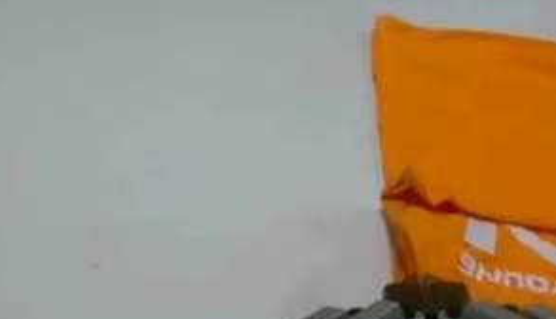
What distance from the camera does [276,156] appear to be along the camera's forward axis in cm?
35.3

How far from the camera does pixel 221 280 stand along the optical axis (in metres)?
0.283

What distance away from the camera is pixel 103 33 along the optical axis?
46.1cm

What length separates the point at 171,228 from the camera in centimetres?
31.0

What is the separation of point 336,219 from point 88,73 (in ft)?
0.657

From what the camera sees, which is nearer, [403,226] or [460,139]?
[403,226]

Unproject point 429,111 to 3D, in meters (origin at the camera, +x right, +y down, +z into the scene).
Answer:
(0.097, -0.031, 0.386)

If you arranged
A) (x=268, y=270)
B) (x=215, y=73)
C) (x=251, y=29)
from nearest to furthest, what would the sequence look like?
(x=268, y=270) → (x=215, y=73) → (x=251, y=29)

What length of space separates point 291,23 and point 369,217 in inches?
8.50

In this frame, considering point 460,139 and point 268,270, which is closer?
point 268,270

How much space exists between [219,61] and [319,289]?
207mm

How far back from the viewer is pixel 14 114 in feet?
1.254

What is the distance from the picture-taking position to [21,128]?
0.372m

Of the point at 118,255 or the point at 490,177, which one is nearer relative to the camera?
the point at 118,255

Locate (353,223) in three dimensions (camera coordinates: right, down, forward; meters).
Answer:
(0.039, 0.032, 0.310)

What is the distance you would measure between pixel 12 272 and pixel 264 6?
0.291m

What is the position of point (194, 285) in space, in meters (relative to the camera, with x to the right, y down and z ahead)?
(-0.034, 0.054, 0.281)

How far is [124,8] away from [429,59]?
23.2cm

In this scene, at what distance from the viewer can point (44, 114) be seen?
38.3cm

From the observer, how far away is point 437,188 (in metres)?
0.325

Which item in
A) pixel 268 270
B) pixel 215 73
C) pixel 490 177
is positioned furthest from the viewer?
pixel 215 73

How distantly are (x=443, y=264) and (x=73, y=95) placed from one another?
246 mm

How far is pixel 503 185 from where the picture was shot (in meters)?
0.327
